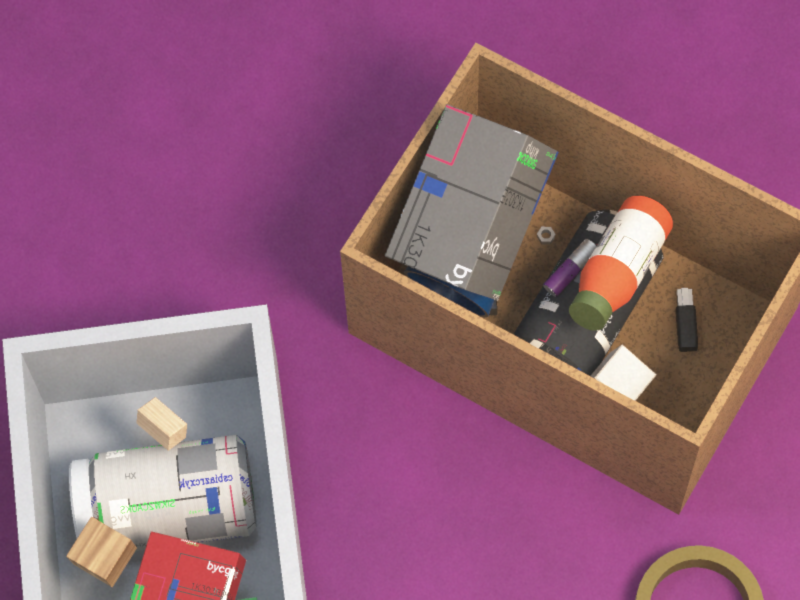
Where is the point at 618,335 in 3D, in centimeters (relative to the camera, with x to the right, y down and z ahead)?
(17.5, 2.8, 198.2)

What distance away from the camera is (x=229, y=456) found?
1.87 m

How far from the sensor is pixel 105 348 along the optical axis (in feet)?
6.15

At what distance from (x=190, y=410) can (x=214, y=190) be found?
192mm

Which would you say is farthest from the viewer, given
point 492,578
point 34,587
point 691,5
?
point 691,5

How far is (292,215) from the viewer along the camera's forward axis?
2.03 metres

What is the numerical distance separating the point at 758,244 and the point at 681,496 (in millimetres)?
203

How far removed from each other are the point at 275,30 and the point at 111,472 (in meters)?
0.44

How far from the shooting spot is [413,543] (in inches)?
75.78

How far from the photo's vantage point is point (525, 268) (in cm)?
200.5

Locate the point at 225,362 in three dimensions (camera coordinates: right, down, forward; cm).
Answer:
(-13.6, 4.9, 193.7)

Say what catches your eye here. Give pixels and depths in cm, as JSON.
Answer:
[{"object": "block", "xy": [161, 423], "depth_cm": 187.4}, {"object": "cube", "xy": [101, 551], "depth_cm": 182.2}]

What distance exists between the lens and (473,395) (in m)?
1.95

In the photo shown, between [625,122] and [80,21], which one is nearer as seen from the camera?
[625,122]

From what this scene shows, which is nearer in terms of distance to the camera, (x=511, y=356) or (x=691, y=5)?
(x=511, y=356)

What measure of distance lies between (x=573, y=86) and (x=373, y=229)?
0.961 feet

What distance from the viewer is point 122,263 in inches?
79.36

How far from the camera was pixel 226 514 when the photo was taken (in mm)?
1866
